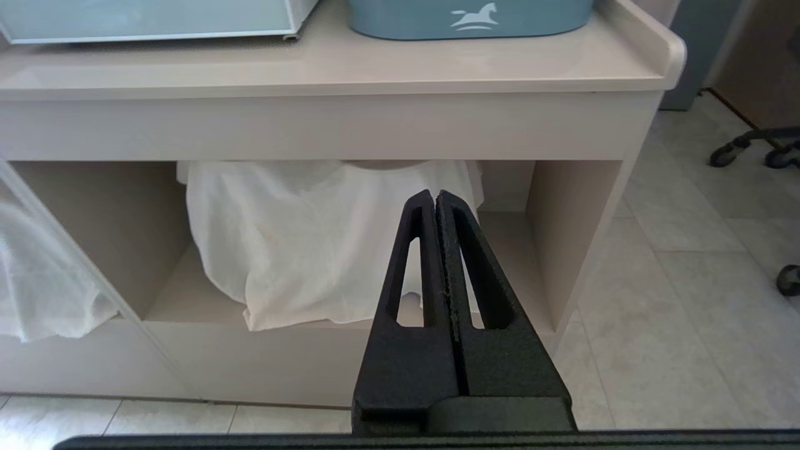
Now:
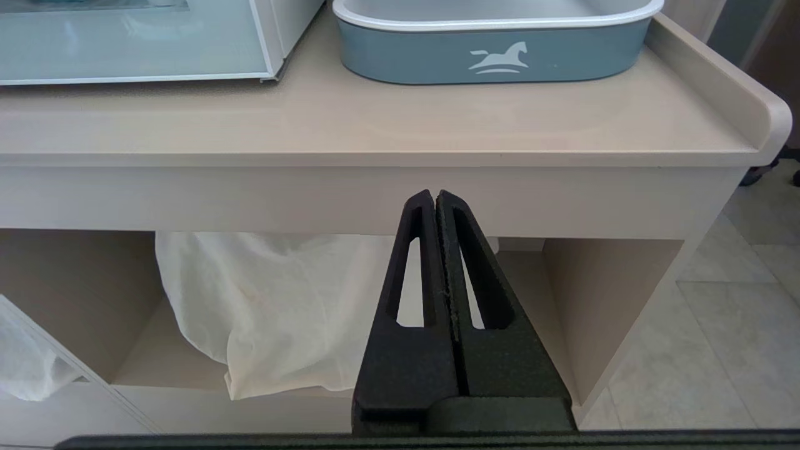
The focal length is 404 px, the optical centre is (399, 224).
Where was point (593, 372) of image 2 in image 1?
[563, 298]
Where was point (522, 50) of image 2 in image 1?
[492, 9]
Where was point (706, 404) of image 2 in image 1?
[677, 355]
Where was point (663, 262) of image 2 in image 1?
[609, 184]
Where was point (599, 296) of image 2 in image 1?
[567, 231]
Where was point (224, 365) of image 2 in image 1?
[242, 304]
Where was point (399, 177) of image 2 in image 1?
[395, 105]
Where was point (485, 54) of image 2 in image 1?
[463, 13]
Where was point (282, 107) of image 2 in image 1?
[303, 56]
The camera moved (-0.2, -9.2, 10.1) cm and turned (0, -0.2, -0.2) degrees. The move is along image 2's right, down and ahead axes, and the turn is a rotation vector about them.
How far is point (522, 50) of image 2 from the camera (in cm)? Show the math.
In image 1: (492, 9)
Lens distortion: small
With the camera's turn undone = (492, 9) rotated by (0, 0.2, 0.2) degrees = (494, 9)
Disparity in y = 9 - 50 = -41 px
Pixels from centre = 9 - 224 = -215 px
Depth = (focal length * move down - pixels from centre * move ahead) / disparity = (404 * (-9.2) - (-215) * 10.1) / (-41) = (-3716.8 - (-2171.5)) / (-41) = -1545.3 / (-41) = 37.7 cm
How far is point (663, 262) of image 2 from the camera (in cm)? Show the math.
In image 1: (609, 184)
Lens distortion: small
With the camera's turn undone = (609, 184) rotated by (0, 0.2, 0.2) degrees = (611, 185)
Disparity in y = 185 - 262 = -77 px
Pixels from centre = 185 - 224 = -39 px
Depth = (focal length * move down - pixels from centre * move ahead) / disparity = (404 * (-9.2) - (-39) * 10.1) / (-77) = (-3716.8 - (-393.9)) / (-77) = -3322.9 / (-77) = 43.2 cm
